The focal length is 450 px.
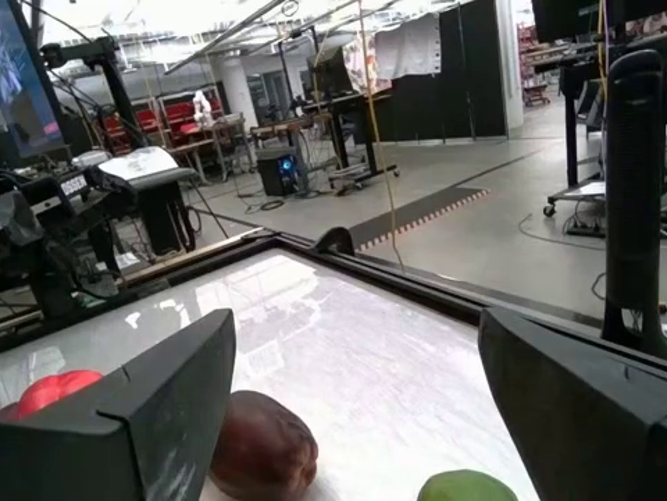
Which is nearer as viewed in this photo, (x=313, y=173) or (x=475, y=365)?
(x=475, y=365)

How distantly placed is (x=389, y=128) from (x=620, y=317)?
18.121ft

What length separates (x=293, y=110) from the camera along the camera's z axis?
5.44 m

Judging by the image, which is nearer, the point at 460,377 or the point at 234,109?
the point at 460,377

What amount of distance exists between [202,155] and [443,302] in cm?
608.9

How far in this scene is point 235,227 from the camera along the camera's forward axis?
4.48 meters

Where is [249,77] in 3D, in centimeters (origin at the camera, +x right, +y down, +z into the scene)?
(-108.1, -221.6, 574.4)

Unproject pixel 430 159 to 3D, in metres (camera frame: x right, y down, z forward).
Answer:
(1.191, -1.128, 5.654)

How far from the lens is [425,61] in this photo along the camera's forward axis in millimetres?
5876

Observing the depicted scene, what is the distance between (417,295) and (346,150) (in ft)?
17.71

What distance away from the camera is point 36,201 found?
533mm

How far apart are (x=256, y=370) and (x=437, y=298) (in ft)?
0.67

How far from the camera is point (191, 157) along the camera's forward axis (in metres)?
6.12

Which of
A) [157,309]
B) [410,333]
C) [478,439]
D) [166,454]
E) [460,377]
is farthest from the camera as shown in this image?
[157,309]

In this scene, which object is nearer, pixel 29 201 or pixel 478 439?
pixel 478 439

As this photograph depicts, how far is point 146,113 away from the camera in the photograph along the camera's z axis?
17.520 feet

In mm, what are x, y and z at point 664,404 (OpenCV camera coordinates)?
(46, 21, 64)

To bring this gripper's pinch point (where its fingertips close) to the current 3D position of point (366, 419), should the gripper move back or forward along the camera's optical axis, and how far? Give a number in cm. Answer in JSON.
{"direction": "forward", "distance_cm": 23.8}

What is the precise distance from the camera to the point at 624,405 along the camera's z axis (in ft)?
0.21

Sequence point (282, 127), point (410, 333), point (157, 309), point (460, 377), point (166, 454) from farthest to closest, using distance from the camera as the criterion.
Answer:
point (282, 127)
point (157, 309)
point (410, 333)
point (460, 377)
point (166, 454)

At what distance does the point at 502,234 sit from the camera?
3.02 meters

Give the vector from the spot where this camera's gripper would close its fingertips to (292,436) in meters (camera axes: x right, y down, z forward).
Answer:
(-0.032, 0.097, 0.171)

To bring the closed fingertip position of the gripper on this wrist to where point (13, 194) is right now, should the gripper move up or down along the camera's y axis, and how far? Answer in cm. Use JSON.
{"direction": "up", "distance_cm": 8.4}

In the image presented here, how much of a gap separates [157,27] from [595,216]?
189.83 inches

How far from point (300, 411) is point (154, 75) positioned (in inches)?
225.23

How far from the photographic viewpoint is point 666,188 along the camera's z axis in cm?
274.4

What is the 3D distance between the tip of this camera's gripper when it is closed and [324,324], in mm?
404
